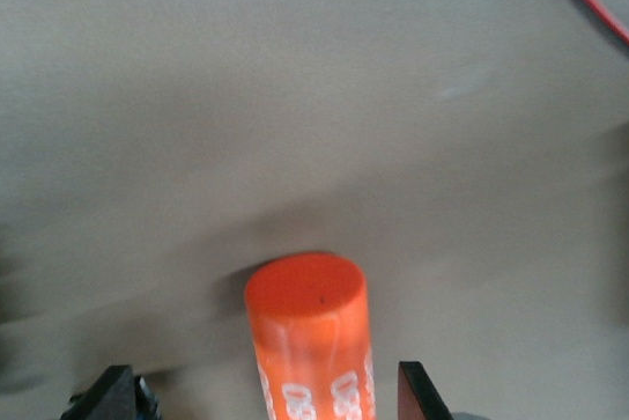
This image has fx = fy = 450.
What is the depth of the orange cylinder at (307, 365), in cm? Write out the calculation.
Real span ≈ 4.2 cm
Endpoints: (260, 369), (370, 360)
Span in pixels = √((370 - 260)² + (369 - 360)²) = 110 px
Depth = focal length · real span / span in pixels = 450 · 4.2 / 110 = 17.2 cm
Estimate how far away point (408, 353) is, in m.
0.220
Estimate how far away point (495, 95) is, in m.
0.176
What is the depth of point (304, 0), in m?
0.152
